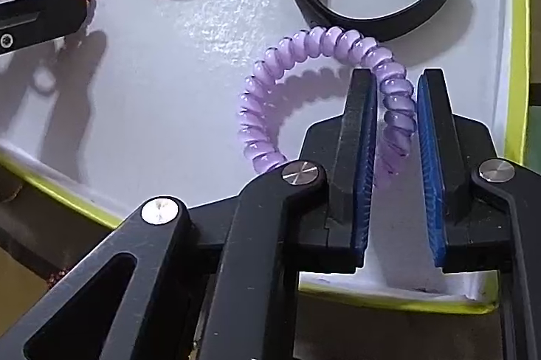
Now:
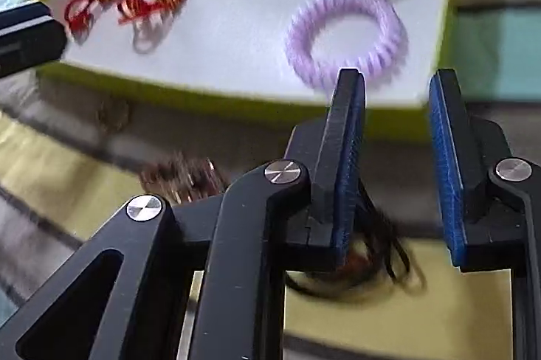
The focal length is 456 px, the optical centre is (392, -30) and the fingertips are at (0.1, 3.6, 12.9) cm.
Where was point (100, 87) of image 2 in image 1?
out of view
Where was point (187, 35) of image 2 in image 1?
[94, 72]
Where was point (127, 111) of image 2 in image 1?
[16, 186]
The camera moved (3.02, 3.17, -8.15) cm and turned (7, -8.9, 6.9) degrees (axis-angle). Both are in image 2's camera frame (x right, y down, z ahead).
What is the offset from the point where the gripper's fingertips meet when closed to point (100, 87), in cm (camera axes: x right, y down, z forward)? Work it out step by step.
Same point in image 1: out of view, so can't triangulate
Estimated depth ≈ 20.8 cm
Right of the camera ≈ -16.2 cm
Down from the camera ≈ 6.5 cm
From the fingertips = (right, down, depth) - fingertips = (-16.2, 6.5, 20.8) - (0.1, 3.6, 12.9) = (-16.3, 2.9, 7.9) cm
Between the fingers? no
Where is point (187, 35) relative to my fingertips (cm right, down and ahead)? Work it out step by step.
Same point in image 1: (94, 72)
Lens distortion: too large to triangulate
Estimated depth ≈ 23.1 cm
Right of the camera ≈ -11.3 cm
Down from the camera ≈ 3.5 cm
From the fingertips = (right, down, depth) - fingertips = (-11.3, 3.5, 23.1) - (0.1, 3.6, 12.9) = (-11.4, -0.1, 10.2) cm
Between the fingers? no
